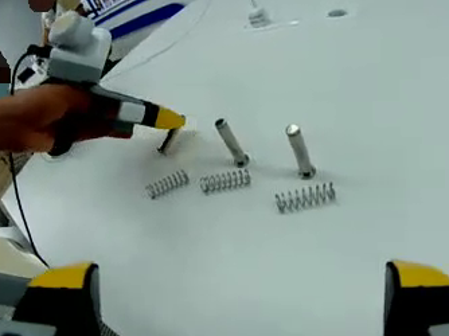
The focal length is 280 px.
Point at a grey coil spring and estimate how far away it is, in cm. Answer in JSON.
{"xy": [311, 196], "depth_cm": 23.4}
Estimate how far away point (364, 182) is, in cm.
22.9
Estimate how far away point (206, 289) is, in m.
0.21
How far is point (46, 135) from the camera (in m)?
0.24
